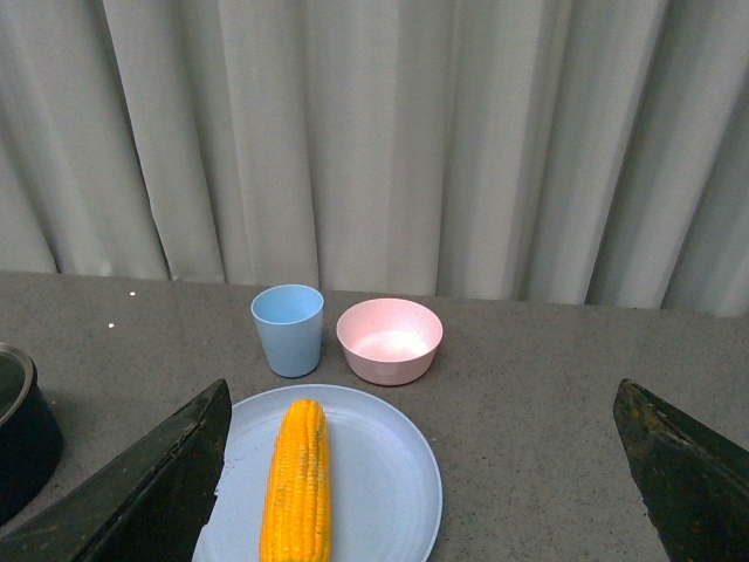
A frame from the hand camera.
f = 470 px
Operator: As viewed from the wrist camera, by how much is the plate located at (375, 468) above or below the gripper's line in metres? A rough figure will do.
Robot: 0.27 metres down.
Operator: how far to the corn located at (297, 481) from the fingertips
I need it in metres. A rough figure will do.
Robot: Approx. 0.27 metres.
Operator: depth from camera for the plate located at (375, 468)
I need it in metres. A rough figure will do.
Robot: Approx. 0.40 metres.
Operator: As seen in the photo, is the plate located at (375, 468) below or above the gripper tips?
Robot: Below.
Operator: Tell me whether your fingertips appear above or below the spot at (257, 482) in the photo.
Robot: Above.
